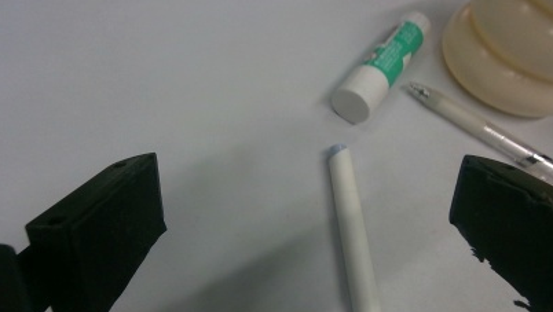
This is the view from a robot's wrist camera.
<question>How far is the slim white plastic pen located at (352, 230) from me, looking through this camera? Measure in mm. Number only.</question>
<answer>156</answer>
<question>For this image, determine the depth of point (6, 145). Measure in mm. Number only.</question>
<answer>162</answer>
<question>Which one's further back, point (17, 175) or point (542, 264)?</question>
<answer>point (17, 175)</answer>
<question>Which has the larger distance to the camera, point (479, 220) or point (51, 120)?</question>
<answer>point (51, 120)</answer>
